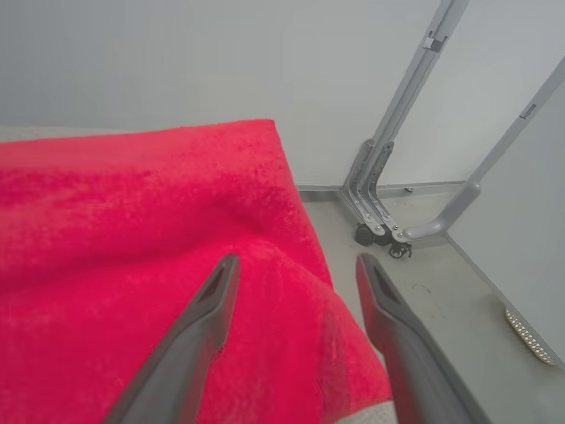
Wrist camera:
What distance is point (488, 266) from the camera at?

about 705 millimetres

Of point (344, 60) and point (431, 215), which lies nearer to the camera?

point (344, 60)

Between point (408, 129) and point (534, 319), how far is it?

about 582 millimetres

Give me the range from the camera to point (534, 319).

about 606 millimetres

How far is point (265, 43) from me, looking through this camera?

about 572 millimetres

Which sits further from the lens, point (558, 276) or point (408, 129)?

point (408, 129)

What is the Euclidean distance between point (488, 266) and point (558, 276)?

about 146 millimetres

